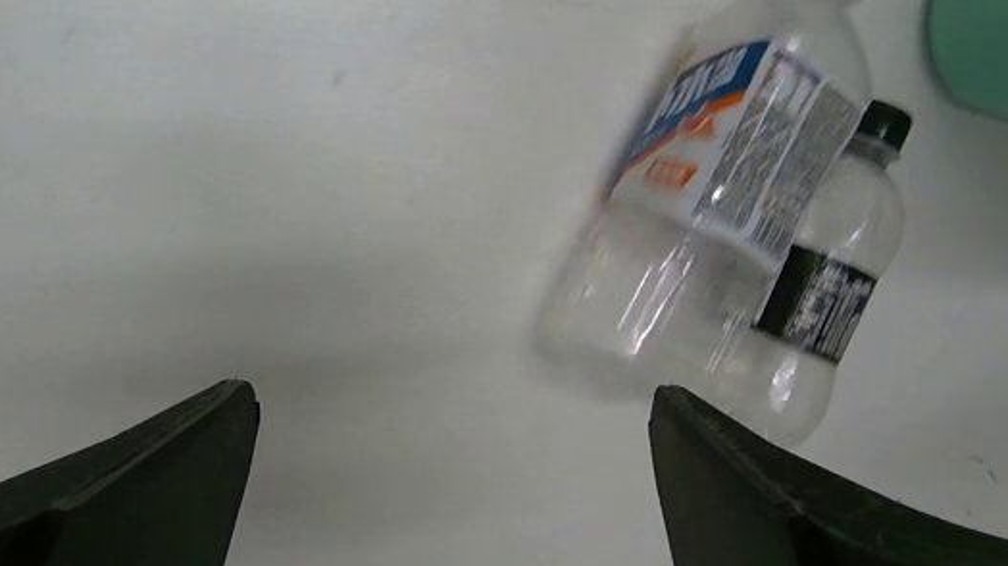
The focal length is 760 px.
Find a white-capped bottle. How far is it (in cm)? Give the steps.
Pixel: (685, 249)
Edges: (652, 120), (805, 205)
Size in the image = √((805 − 652)² + (205 − 120)²) = 175 px
Actual size ≈ 6.7 cm
Depth = focal length × actual size / size in the image = 760 × 6.7 / 175 = 29.1 cm
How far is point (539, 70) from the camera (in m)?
0.304
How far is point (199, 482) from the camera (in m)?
0.120
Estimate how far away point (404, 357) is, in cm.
31.9
